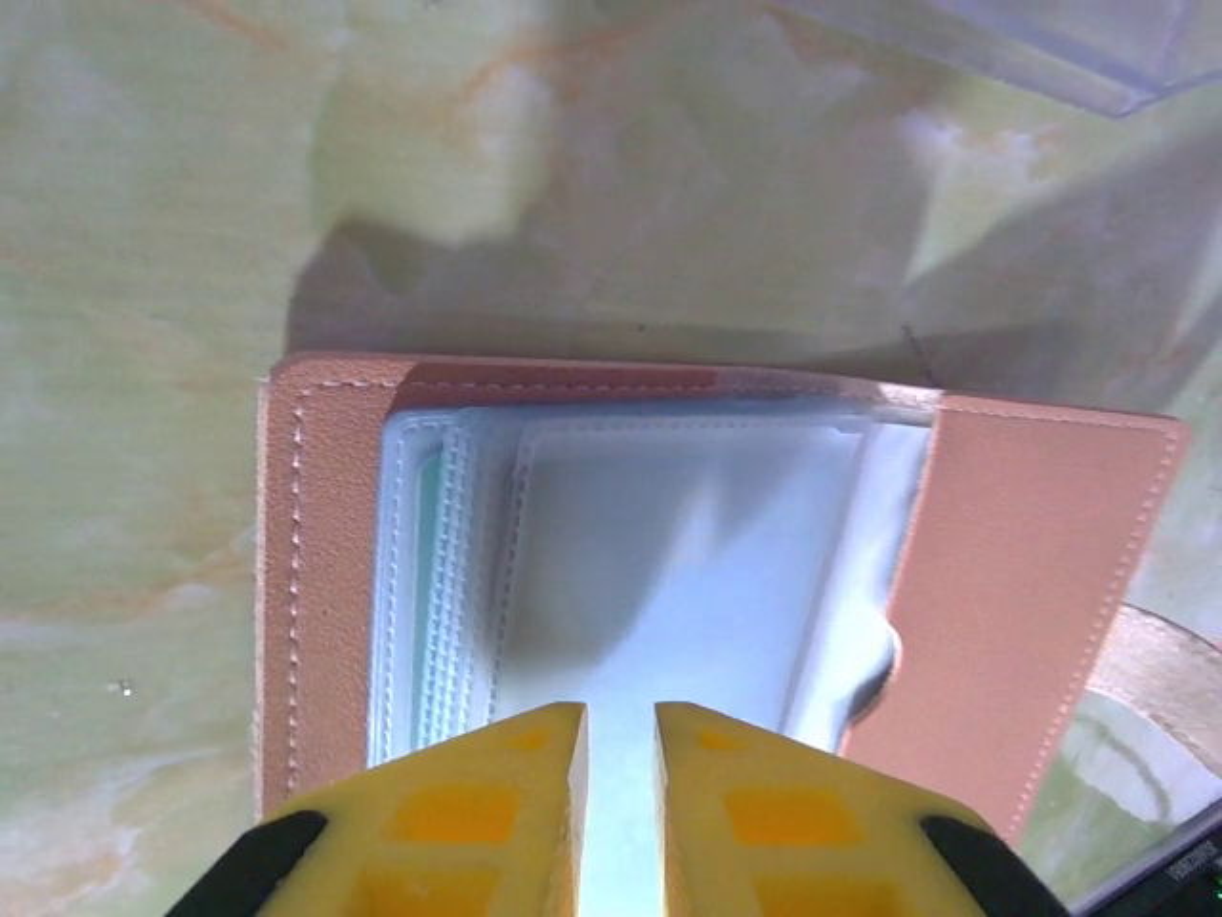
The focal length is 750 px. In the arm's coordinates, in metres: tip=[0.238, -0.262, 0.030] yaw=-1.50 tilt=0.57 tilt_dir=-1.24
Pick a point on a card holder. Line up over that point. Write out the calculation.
Card holder: pixel (1012, 575)
Going straight down, the gripper lands at: (597, 668)
Offset right in the picture: about 0.088 m
Offset up in the picture: about -0.009 m (measured parallel to the ground, though from here the point appears above the landing spot)
Picture right, in the arm's axes = (cos(yaw), sin(yaw)) = (cos(-1.50), sin(-1.50)) = (0.071, -0.997)
Picture up, in the arm's axes = (-sin(yaw), cos(yaw)) = (0.997, 0.071)
Move = offset right * picture right + offset up * picture up = 0.088 * (0.071, -0.997) + (-0.009) * (0.997, 0.071) = (-0.003, -0.088) m
New position = tip + move = (0.238, -0.262) + (-0.003, -0.088) = (0.235, -0.350) m
Distance to move = sqrt((-0.003)^2 + (-0.088)^2) = 0.088 m
Lined up before the move (within 0.02 m)? 0.088 >= 0.02, so no
